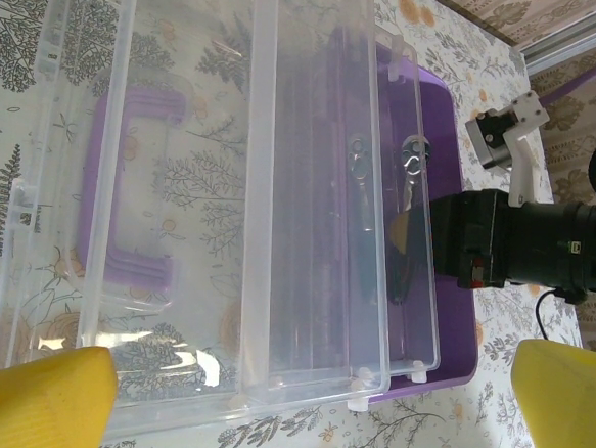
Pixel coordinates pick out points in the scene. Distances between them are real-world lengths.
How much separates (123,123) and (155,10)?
0.304 feet

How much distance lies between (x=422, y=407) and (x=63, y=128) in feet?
1.222

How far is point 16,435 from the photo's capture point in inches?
2.64

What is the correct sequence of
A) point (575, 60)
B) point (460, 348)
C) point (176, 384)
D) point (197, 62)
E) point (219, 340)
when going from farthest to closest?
point (575, 60) → point (460, 348) → point (197, 62) → point (219, 340) → point (176, 384)

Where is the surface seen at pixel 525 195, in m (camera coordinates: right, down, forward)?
(0.159, -0.020, 0.273)

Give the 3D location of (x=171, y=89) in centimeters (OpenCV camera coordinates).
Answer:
(-8.9, -9.5, 28.0)

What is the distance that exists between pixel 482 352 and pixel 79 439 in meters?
0.462

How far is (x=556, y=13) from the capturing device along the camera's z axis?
2.065ft

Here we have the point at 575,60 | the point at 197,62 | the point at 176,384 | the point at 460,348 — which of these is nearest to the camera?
the point at 176,384

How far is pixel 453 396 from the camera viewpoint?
407mm

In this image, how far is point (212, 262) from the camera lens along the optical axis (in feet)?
0.906

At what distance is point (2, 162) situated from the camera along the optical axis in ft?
0.703

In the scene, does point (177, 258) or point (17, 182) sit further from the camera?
point (177, 258)

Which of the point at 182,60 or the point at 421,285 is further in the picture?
the point at 182,60

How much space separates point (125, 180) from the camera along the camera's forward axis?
0.251 metres

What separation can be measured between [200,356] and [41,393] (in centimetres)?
19.6

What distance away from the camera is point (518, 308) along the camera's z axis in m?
0.523

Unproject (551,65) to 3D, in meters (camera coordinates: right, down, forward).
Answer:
(0.467, -0.291, 0.713)

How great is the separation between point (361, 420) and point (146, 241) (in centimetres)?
22.6

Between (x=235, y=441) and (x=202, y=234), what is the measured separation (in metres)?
0.139

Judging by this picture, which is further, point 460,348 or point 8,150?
point 460,348

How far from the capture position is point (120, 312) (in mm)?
236

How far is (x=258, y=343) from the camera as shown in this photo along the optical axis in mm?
146
